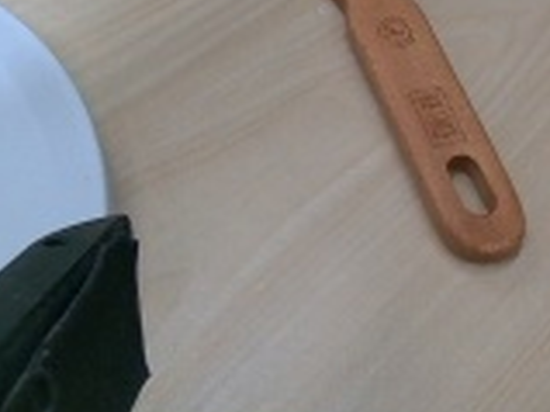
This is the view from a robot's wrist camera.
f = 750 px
Measure pixel [302, 309] to pixel [95, 50], straight line. Answer in centimetres. No need to be exact.
10

Depth of pixel [95, 50] from the viewer, in centimetres? No need to be exact.
23

I need to know if pixel [368, 188] is closer than 37 centimetres to the camera. True or false?
true

please estimate depth for pixel [302, 309]
Answer in centimetres. No need to be exact.
19

Does pixel [236, 53] appear closer to the camera than pixel [461, 271] in this picture? True or false?
false

Guess how far pixel [219, 181] is from the lens. Answer in centimetres. No need to be exact.
21

Check whether the distance from the camera to pixel [503, 313] is below 9 centimetres. True or false?
false

